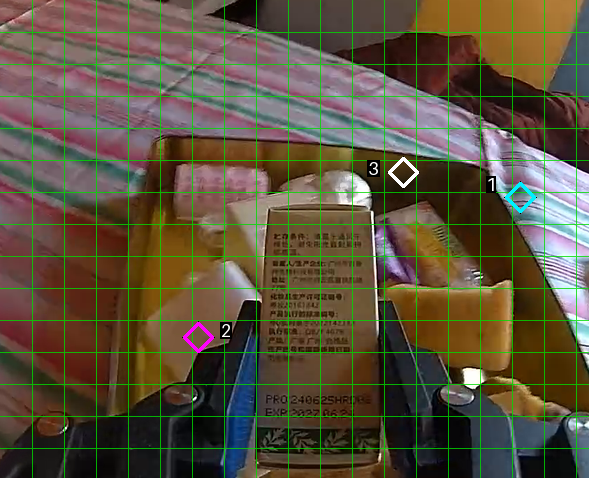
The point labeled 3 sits 346 millimetres from the camera.
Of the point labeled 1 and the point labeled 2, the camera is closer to the point labeled 2.
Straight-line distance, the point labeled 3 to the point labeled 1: 187 millimetres.
